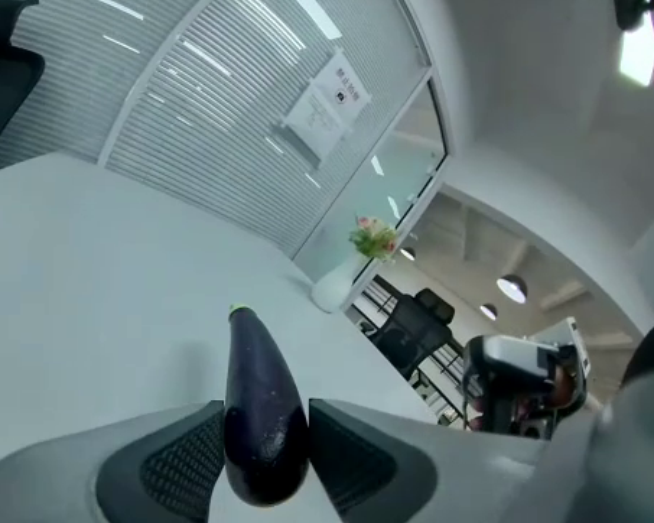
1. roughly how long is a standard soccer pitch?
a standard soccer pitch is about 105 meters long.
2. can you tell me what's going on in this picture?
a gripper is holding a dark purple eggplant over a white surface in an office, with a flower vase, a chair and a glass partition in the background.
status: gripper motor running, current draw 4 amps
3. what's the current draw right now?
4 amps
4. I'd like to know the distance between the spot at 365,230 and the eggplant at 262,398. Reply in plain English.
roughly 22.9 in
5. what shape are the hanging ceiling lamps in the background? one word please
round
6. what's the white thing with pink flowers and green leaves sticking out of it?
a flower vase
